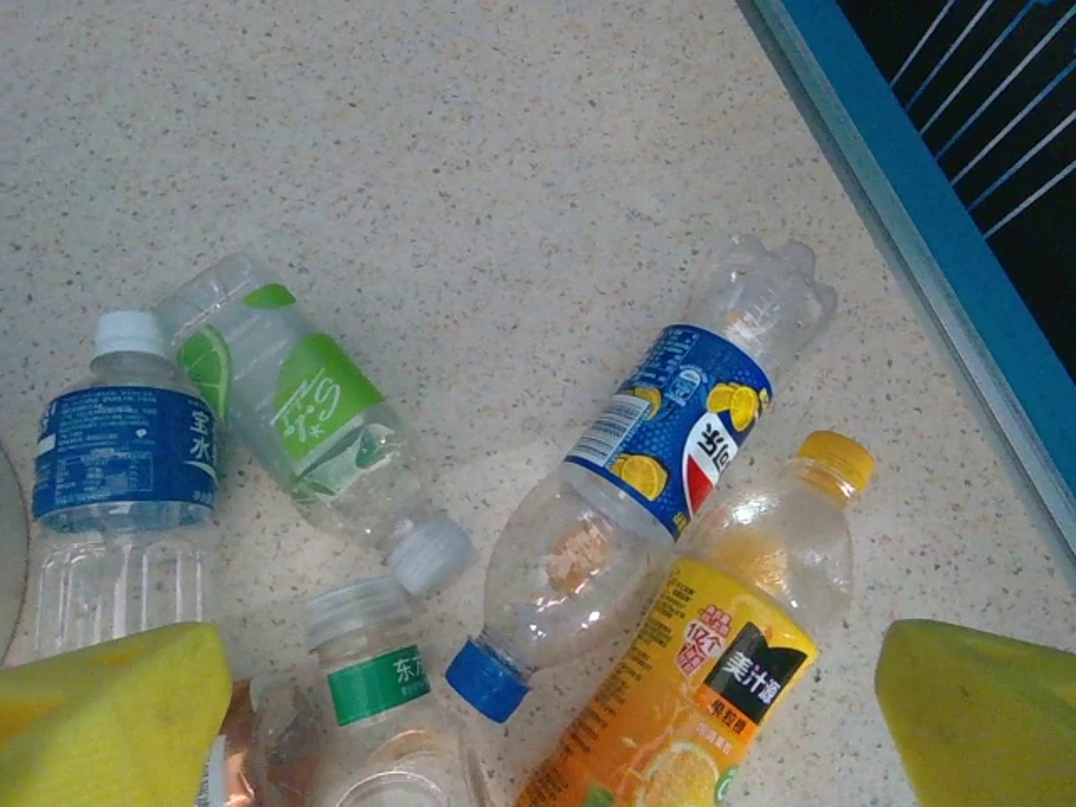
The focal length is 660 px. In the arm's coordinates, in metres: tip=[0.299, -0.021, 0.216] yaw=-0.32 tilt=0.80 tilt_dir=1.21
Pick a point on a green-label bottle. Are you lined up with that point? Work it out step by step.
Green-label bottle: at (303, 404)
Spot straight below the gripper: (535, 648)
Error right in the image ≈ -0.090 m
Error up in the image ≈ 0.090 m
Image right, in the arm's axes = (cos(yaw), sin(yaw)) = (cos(-0.32), sin(-0.32)) = (0.949, -0.315)
Image up, in the arm's axes = (-sin(yaw), cos(yaw)) = (0.315, 0.949)
Move = error right · image right + error up · image up = -0.090 · (0.949, -0.315) + 0.090 · (0.315, 0.949) = (-0.057, 0.114) m
Goal = tip + move = (0.299, -0.021) + (-0.057, 0.114) = (0.242, 0.093) m
Length of the move = √((-0.057)² + 0.114²) = 0.127 m
Lined up (within 0.02 m)? 0.127 ≥ 0.02, so no
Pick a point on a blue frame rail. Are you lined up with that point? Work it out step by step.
Blue frame rail: at (942, 286)
Spot straight below the gripper: (535, 648)
Error right in the image ≈ 0.228 m
Error up in the image ≈ 0.185 m
Image right, in the arm's axes = (cos(yaw), sin(yaw)) = (cos(-0.32), sin(-0.32)) = (0.949, -0.315)
Image up, in the arm's axes = (-sin(yaw), cos(yaw)) = (0.315, 0.949)
Move = error right · image right + error up · image up = 0.228 · (0.949, -0.315) + 0.185 · (0.315, 0.949) = (0.275, 0.104) m
Goal = tip + move = (0.299, -0.021) + (0.275, 0.104) = (0.574, 0.083) m
Length of the move = √(0.275² + 0.104²) = 0.294 m
Lined up (within 0.02 m)? 0.294 ≥ 0.02, so no
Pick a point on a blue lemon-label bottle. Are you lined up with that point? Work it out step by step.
Blue lemon-label bottle: at (656, 488)
Spot straight below the gripper: (535, 648)
Error right in the image ≈ 0.046 m
Error up in the image ≈ 0.057 m
Image right, in the arm's axes = (cos(yaw), sin(yaw)) = (cos(-0.32), sin(-0.32)) = (0.949, -0.315)
Image up, in the arm's axes = (-sin(yaw), cos(yaw)) = (0.315, 0.949)
Move = error right · image right + error up · image up = 0.046 · (0.949, -0.315) + 0.057 · (0.315, 0.949) = (0.062, 0.040) m
Goal = tip + move = (0.299, -0.021) + (0.062, 0.040) = (0.361, 0.019) m
Length of the move = √(0.062² + 0.040²) = 0.074 m
Lined up (within 0.02 m)? 0.074 ≥ 0.02, so no
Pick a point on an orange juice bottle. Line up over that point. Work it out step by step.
Orange juice bottle: at (723, 673)
Spot straight below the gripper: (535, 648)
Error right in the image ≈ 0.065 m
Error up in the image ≈ -0.009 m
Image right, in the arm's axes = (cos(yaw), sin(yaw)) = (cos(-0.32), sin(-0.32)) = (0.949, -0.315)
Image up, in the arm's axes = (-sin(yaw), cos(yaw)) = (0.315, 0.949)
Move = error right · image right + error up · image up = 0.065 · (0.949, -0.315) + (-0.009) · (0.315, 0.949) = (0.059, -0.029) m
Goal = tip + move = (0.299, -0.021) + (0.059, -0.029) = (0.358, -0.050) m
Length of the move = √(0.059² + (-0.029)²) = 0.066 m
Lined up before the move (within 0.02 m)? 0.066 ≥ 0.02, so no
